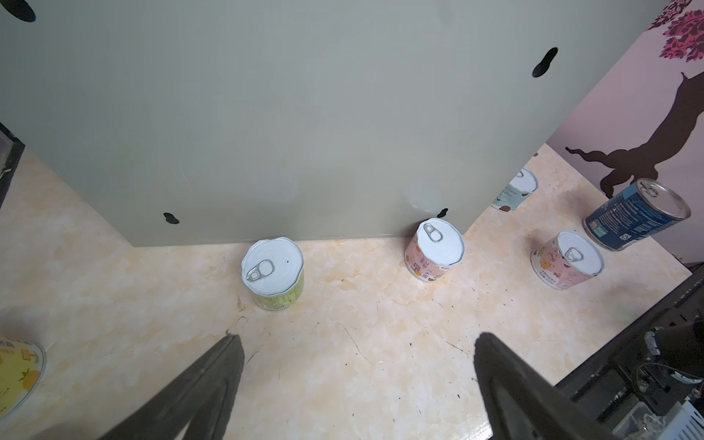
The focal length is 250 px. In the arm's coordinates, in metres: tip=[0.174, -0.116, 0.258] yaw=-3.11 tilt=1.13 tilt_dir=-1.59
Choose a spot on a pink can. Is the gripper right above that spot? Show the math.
Pink can: at (436, 246)
Where the gripper would land: (329, 394)
Error right in the picture ≈ 0.145 m
Error up in the picture ≈ 0.162 m
Picture right, in the arm's axes = (cos(yaw), sin(yaw)) = (cos(-3.11), sin(-3.11)) = (-1.000, -0.032)
Picture up, in the arm's axes = (-sin(yaw), cos(yaw)) = (0.032, -1.000)
Move = error right × picture right + error up × picture up = 0.145 × (-1.000, -0.032) + 0.162 × (0.032, -1.000) = (-0.140, -0.167) m
Target = tip + move = (0.174, -0.116) + (-0.140, -0.167) = (0.034, -0.283) m
Distance to move = √((-0.140)² + (-0.167)²) = 0.218 m
Lined up (within 0.02 m)? 0.218 ≥ 0.02, so no
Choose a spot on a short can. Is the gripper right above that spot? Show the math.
Short can: at (568, 261)
Where the gripper would land: (329, 394)
Error right in the picture ≈ 0.361 m
Error up in the picture ≈ 0.154 m
Picture right, in the arm's axes = (cos(yaw), sin(yaw)) = (cos(-3.11), sin(-3.11)) = (-1.000, -0.032)
Picture up, in the arm's axes = (-sin(yaw), cos(yaw)) = (0.032, -1.000)
Move = error right × picture right + error up × picture up = 0.361 × (-1.000, -0.032) + 0.154 × (0.032, -1.000) = (-0.356, -0.166) m
Target = tip + move = (0.174, -0.116) + (-0.356, -0.166) = (-0.182, -0.282) m
Distance to move = √((-0.356)² + (-0.166)²) = 0.393 m
Lined up (within 0.02 m)? 0.393 ≥ 0.02, so no
